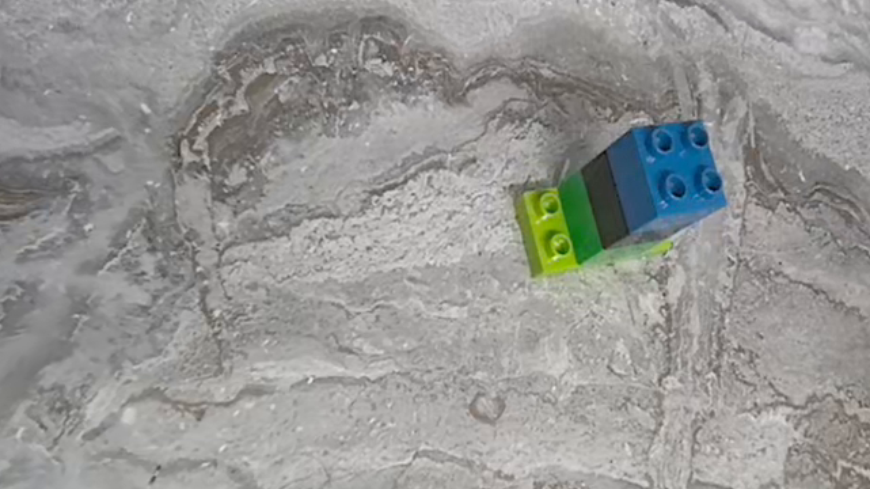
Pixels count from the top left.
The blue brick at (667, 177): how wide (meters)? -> 0.037 meters
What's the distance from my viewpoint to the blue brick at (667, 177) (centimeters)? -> 31.8 centimeters
